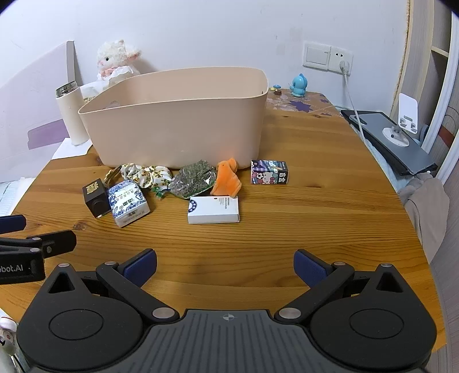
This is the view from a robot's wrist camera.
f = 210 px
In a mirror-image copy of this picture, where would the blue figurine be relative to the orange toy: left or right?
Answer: left
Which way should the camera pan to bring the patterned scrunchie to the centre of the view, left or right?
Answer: left
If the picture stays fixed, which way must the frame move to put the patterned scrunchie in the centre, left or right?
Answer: left
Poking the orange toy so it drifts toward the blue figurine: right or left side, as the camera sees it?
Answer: left
